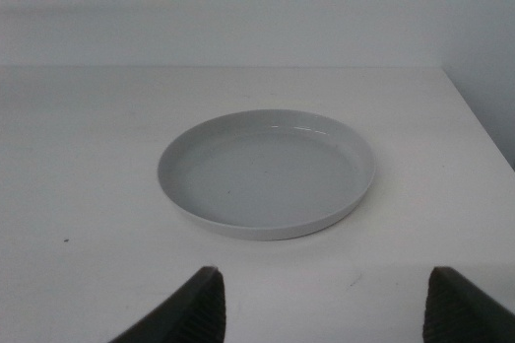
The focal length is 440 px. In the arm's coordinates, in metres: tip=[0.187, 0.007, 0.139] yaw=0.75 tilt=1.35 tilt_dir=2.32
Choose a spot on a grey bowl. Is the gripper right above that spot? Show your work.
Grey bowl: at (267, 172)
Going straight down, the gripper lands: below the picture
Gap right in the picture: about -0.043 m
Gap up in the picture: about 0.262 m
Picture right, in the arm's axes = (cos(yaw), sin(yaw)) = (cos(0.75), sin(0.75)) = (0.732, 0.682)
Picture up, in the arm's axes = (-sin(yaw), cos(yaw)) = (-0.682, 0.732)
Move = gap right * picture right + gap up * picture up = -0.043 * (0.732, 0.682) + 0.262 * (-0.682, 0.732) = (-0.210, 0.162) m
Target = tip + move = (0.187, 0.007) + (-0.210, 0.162) = (-0.023, 0.169) m
Length of the move = sqrt((-0.210)^2 + 0.162^2) = 0.265 m
Lined up (within 0.02 m)? 0.265 >= 0.02, so no
